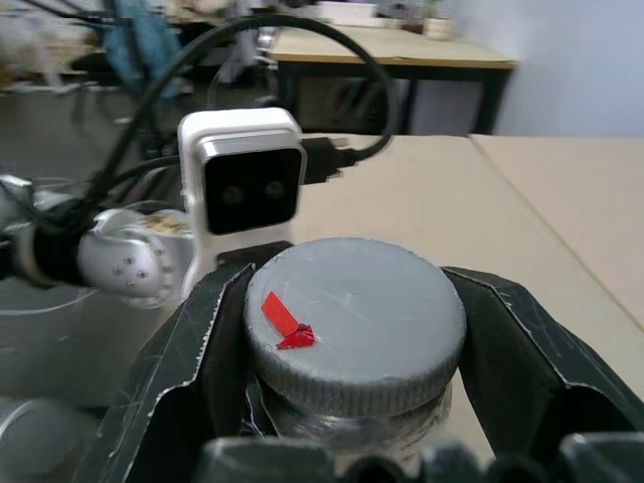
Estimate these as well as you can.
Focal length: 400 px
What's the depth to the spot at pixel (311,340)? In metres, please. 0.075 metres.
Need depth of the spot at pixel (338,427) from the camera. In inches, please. 2.9 inches.
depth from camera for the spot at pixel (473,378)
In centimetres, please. 8.2 centimetres.
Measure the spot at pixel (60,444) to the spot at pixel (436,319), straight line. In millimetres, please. 399 millimetres.
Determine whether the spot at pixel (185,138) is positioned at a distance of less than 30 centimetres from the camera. Yep.
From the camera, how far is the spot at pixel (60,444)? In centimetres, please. 34.5 centimetres.
